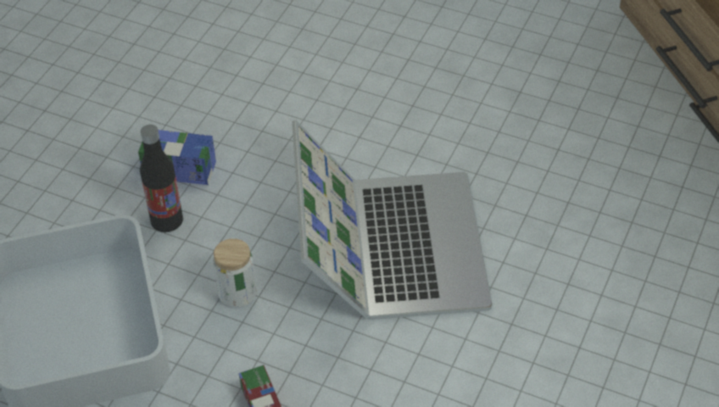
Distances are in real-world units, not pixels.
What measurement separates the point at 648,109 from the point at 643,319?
51.0 cm

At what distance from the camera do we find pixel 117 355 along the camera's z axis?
7.167 ft

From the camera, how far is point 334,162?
237.3 centimetres

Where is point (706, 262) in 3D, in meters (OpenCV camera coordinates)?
(0.608, 0.103, 2.295)

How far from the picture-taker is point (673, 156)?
2465 millimetres

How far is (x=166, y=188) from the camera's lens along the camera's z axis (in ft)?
7.494

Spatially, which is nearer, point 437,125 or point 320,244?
point 320,244

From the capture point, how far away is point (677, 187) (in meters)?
2.413

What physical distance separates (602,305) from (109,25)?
3.940ft

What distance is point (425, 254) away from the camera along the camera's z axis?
230.2cm

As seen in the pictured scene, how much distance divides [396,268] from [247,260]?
27.3 cm

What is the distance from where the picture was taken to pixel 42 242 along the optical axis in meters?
2.272

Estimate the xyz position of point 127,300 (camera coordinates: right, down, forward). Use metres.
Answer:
(-0.400, 0.167, 2.261)

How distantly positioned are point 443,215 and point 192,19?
75.9 centimetres

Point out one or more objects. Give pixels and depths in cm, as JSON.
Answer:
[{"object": "laptop", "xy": [389, 236], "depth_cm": 233.1}, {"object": "jar", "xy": [234, 272], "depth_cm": 217.6}]

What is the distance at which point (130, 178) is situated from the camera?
8.056 ft

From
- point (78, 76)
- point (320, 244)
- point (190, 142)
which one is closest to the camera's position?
point (320, 244)
